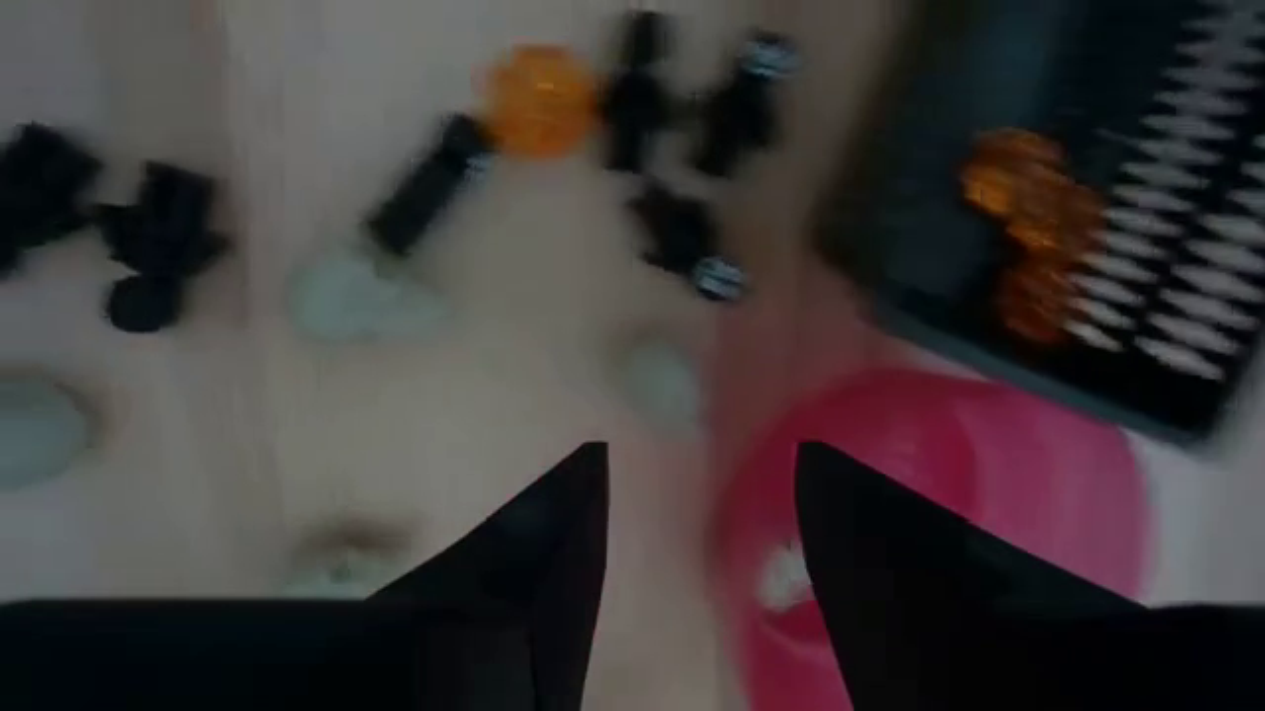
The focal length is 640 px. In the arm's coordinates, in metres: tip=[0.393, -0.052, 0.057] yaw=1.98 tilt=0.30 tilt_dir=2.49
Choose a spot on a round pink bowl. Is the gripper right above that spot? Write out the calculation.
Round pink bowl: pixel (1016, 463)
Where the gripper would land: (614, 378)
Offset right in the picture ~ 0.121 m
Offset up in the picture ~ -0.030 m
Picture right, in the arm's axes = (cos(yaw), sin(yaw)) = (cos(1.98), sin(1.98)) = (-0.398, 0.917)
Picture up, in the arm's axes = (-sin(yaw), cos(yaw)) = (-0.917, -0.398)
Move = offset right * picture right + offset up * picture up = 0.121 * (-0.398, 0.917) + (-0.030) * (-0.917, -0.398) = (-0.021, 0.123) m
New position = tip + move = (0.393, -0.052) + (-0.021, 0.123) = (0.372, 0.071) m
Length of the move = sqrt((-0.021)**2 + 0.123**2) = 0.125 m
Lined up (within 0.02 m)? 0.125 >= 0.02, so no
